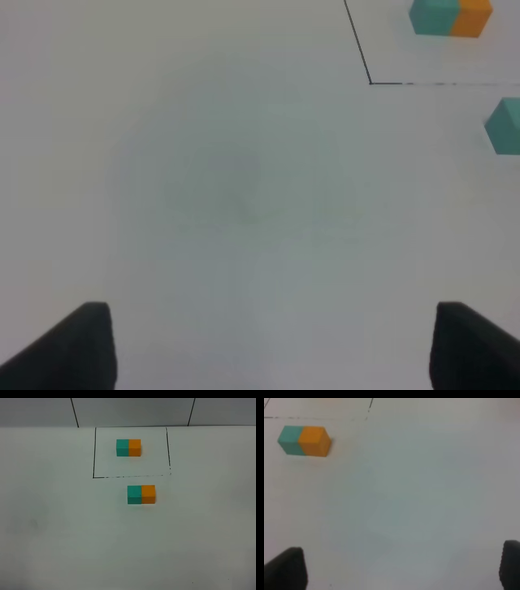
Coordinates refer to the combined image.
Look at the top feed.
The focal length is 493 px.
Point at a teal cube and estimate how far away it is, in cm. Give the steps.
Position in the image: (505, 125)
Endpoints: (502, 99), (502, 153)
Size in the image = 153 - 99 = 54 px
Actual size ≈ 5.0 cm
Depth = focal length * actual size / size in the image = 493 * 5.0 / 54 = 45.6 cm
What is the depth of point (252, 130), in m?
0.455
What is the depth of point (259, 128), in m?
0.457
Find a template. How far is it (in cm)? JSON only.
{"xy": [451, 16], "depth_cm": 53.0}
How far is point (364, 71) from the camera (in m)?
0.509
